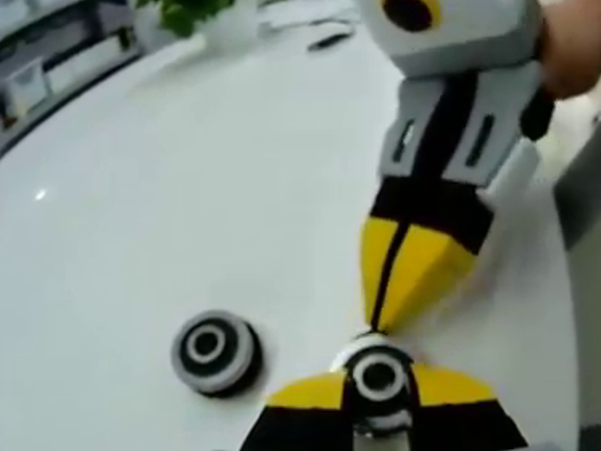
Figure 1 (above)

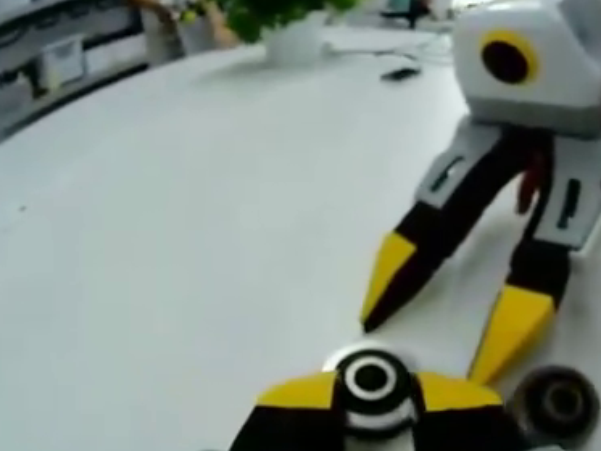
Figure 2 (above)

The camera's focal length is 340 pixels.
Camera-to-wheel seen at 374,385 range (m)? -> 0.121 m
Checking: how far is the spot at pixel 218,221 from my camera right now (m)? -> 0.254 m
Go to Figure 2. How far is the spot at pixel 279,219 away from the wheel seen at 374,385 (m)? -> 0.150 m
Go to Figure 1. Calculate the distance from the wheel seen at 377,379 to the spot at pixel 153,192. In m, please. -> 0.262 m
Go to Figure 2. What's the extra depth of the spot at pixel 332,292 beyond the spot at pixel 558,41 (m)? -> 0.094 m
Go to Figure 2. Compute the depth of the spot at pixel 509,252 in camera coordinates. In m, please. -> 0.192 m
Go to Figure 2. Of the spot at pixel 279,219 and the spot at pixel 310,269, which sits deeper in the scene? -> the spot at pixel 279,219
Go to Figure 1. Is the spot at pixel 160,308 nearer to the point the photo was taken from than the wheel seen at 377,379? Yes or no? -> no
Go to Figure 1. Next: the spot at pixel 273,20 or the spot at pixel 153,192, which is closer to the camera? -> the spot at pixel 153,192
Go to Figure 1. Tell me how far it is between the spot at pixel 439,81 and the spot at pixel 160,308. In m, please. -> 0.201 m
